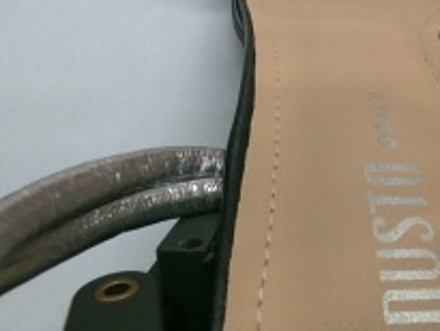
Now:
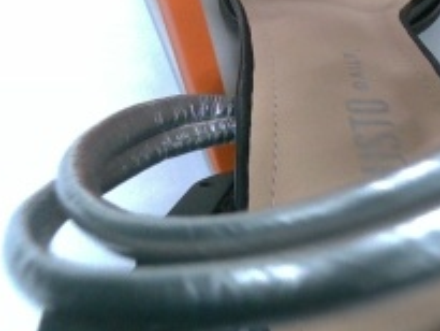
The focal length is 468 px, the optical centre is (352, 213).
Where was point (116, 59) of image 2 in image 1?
out of view
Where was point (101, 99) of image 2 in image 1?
out of view
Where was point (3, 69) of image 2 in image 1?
out of view
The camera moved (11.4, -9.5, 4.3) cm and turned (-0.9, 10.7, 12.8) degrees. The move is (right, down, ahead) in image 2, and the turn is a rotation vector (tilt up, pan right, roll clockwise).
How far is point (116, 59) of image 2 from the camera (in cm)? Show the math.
Same point in image 1: out of view, so can't triangulate
Estimated depth ≈ 16.2 cm
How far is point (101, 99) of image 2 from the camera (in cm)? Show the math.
Same point in image 1: out of view, so can't triangulate
Estimated depth ≈ 15.3 cm
